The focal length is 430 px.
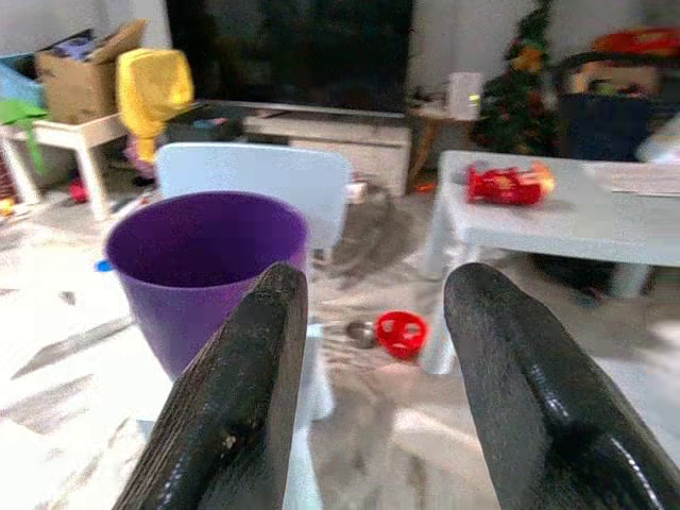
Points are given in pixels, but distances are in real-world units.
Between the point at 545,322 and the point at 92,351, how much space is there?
137.1cm

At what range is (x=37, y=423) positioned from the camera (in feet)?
3.328

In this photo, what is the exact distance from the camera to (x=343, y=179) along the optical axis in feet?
2.631

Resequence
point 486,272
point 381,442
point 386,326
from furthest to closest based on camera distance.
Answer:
point 386,326 → point 381,442 → point 486,272

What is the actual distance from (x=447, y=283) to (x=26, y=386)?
133.4 cm

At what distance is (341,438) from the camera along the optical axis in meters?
0.984

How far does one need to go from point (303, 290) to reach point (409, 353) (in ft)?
3.721

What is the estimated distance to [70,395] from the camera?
1.079 m

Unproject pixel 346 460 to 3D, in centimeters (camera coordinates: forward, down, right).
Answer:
(93.7, 45.6, 2.5)

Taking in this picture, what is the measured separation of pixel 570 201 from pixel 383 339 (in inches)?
23.48

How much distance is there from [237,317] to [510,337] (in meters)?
0.044

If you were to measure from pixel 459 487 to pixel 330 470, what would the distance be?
27.1 centimetres

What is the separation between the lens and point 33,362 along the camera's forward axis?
117.0cm

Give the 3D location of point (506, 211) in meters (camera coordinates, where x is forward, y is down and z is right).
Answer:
(0.976, -0.090, 0.389)

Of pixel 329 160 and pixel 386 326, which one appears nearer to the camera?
pixel 329 160

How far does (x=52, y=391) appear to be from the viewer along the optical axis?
1.091 meters

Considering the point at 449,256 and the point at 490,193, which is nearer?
the point at 490,193

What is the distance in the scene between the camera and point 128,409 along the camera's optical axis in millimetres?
1042

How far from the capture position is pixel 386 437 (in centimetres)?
98.8

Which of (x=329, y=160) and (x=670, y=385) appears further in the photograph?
(x=670, y=385)

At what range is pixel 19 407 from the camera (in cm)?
105.1

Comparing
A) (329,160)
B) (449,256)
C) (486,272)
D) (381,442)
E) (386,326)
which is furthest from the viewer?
(449,256)

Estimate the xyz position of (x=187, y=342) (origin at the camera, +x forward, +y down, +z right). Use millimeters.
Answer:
(521, 110, -179)
